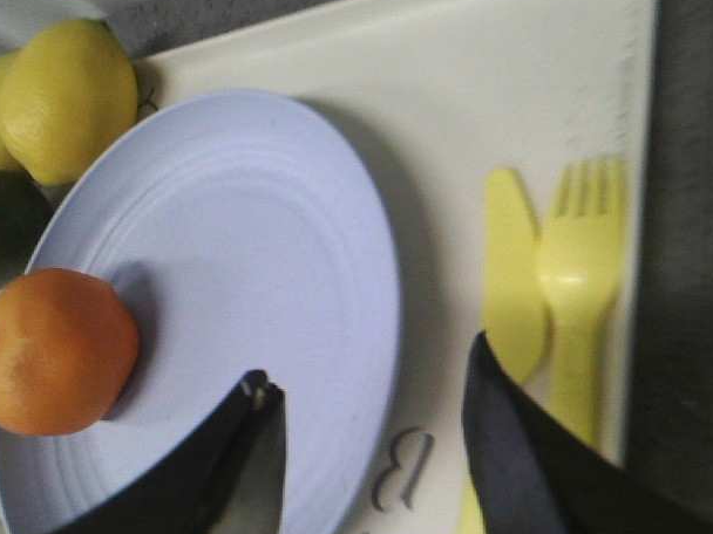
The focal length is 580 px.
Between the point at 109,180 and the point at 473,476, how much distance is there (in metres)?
0.268

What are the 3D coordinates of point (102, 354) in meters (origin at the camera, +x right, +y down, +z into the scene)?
(-0.109, 0.037, 0.252)

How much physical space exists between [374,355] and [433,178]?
0.073 m

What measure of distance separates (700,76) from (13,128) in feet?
1.018

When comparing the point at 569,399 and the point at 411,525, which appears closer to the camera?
the point at 569,399

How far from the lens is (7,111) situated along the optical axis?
0.299 meters

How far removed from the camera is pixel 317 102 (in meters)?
0.268

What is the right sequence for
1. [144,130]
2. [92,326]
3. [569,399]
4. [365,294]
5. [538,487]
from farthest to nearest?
[144,130] > [92,326] > [365,294] > [569,399] > [538,487]

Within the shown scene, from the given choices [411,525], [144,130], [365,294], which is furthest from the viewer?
[144,130]

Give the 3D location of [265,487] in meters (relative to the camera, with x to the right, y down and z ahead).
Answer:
(-0.015, 0.037, 0.100)

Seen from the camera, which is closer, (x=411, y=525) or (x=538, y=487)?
(x=538, y=487)

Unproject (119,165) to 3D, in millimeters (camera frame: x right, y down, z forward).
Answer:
(-124, -53, 303)

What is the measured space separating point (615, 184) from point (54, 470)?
0.287 m

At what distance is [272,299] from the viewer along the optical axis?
0.832 ft

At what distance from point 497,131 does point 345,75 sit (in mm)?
83

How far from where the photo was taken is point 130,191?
32.1 cm

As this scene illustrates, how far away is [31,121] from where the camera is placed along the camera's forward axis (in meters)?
0.293

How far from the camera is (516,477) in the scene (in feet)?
0.269

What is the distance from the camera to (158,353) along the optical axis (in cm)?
28.1

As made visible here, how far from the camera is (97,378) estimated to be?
25.0 centimetres

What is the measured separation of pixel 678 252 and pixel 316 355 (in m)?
0.135

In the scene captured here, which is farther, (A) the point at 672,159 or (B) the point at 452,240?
(B) the point at 452,240

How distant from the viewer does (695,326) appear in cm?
17.3
